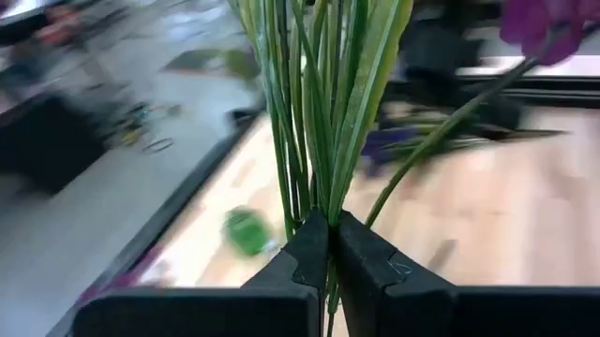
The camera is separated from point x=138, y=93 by 3.27 m.
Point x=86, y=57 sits 3.13 m from the camera.
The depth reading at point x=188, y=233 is 0.58 m.
